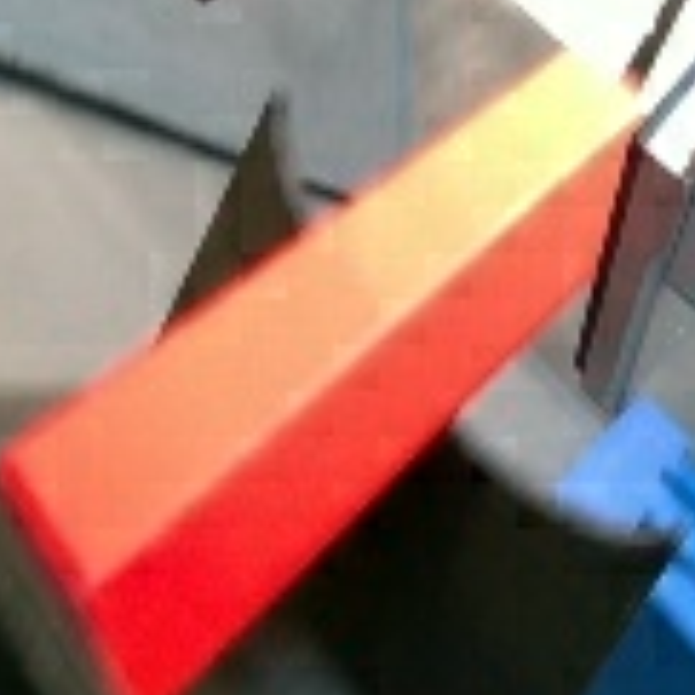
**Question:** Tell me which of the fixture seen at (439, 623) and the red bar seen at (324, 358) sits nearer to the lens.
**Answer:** The red bar.

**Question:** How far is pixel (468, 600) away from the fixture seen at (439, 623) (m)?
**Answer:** About 0.008 metres.

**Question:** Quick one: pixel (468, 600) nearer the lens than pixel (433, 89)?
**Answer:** Yes.

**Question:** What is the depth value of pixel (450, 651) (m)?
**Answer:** About 0.191 metres.

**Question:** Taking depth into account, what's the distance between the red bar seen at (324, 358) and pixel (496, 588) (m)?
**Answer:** About 0.063 metres.

